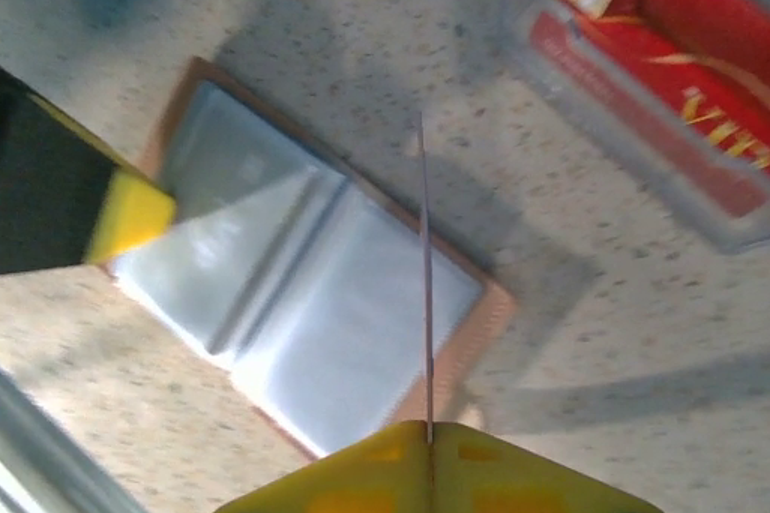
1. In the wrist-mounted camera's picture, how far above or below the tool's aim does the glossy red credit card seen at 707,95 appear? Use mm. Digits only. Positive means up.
37
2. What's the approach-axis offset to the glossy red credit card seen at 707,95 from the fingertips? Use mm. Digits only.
86
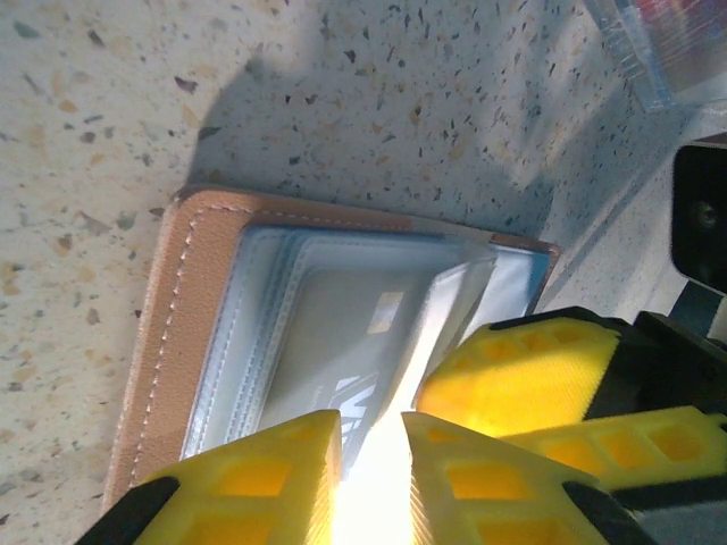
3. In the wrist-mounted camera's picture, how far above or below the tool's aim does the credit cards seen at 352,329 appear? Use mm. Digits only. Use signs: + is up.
16
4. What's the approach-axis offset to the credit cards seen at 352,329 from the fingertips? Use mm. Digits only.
16
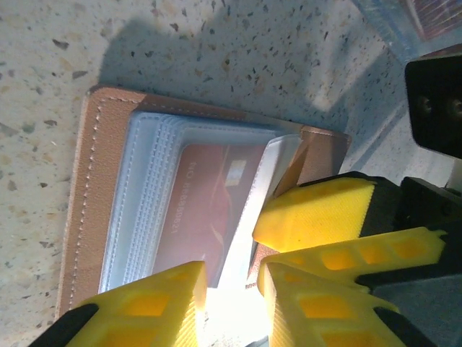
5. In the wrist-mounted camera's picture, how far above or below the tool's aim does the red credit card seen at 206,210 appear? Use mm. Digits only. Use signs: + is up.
9
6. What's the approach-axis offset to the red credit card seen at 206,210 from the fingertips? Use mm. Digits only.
25
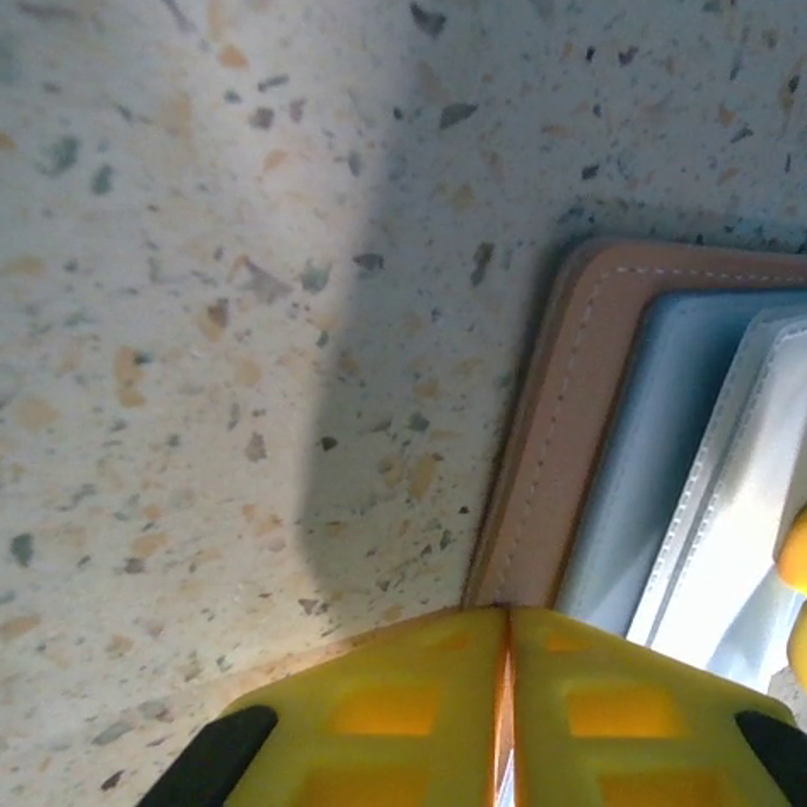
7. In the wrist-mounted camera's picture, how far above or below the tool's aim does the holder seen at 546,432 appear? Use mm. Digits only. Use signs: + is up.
33
